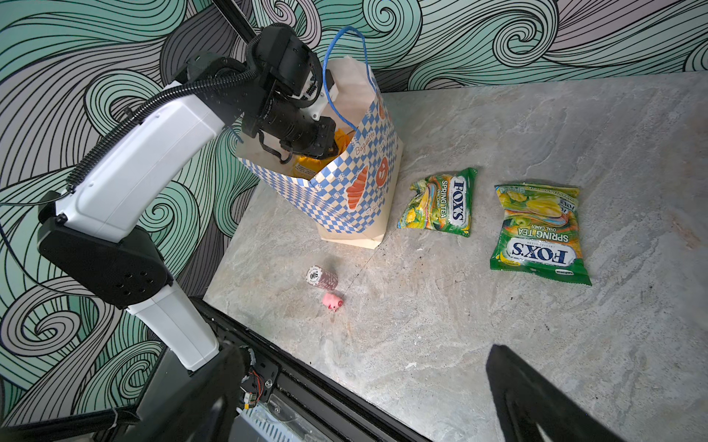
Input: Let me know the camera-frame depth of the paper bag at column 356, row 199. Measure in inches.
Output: 16 inches or so.
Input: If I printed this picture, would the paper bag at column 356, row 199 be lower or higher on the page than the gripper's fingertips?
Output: The paper bag at column 356, row 199 is higher in the picture.
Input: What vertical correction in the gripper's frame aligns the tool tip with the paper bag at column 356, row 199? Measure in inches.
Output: You'd move 3 inches down.
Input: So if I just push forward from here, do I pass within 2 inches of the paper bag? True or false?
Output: false
